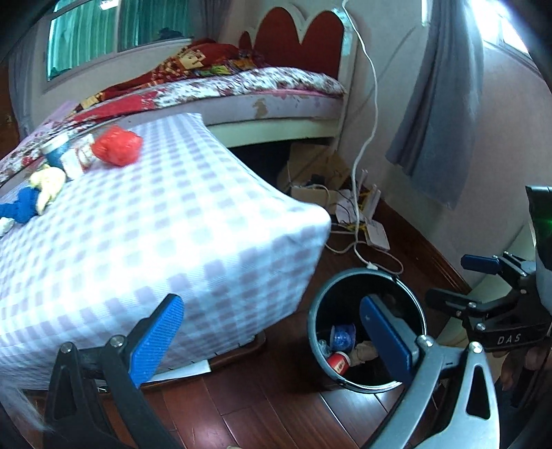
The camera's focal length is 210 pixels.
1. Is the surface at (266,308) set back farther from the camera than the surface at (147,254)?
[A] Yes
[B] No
[A]
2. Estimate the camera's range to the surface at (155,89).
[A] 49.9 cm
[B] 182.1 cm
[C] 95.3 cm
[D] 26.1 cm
[A]
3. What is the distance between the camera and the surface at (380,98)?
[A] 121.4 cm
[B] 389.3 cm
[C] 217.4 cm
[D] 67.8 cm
[D]
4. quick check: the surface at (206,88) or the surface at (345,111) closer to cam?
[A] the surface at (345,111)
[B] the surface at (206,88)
[B]
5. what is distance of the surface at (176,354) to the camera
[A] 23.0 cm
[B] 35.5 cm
[A]
